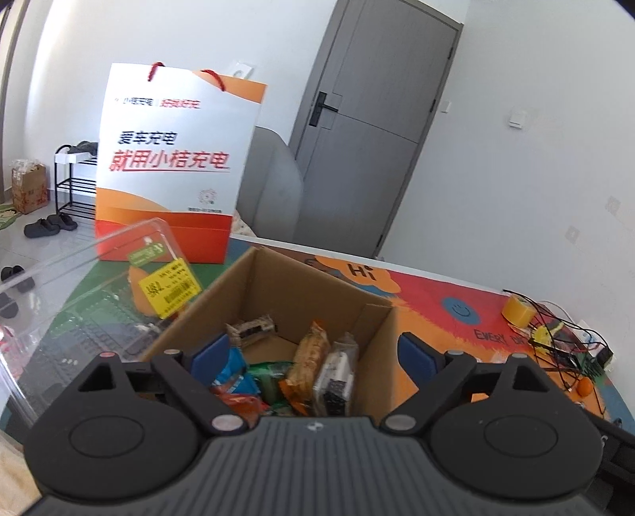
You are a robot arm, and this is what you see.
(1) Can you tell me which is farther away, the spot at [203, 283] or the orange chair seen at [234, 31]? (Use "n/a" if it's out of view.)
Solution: n/a
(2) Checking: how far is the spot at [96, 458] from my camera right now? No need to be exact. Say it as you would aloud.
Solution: Four centimetres.
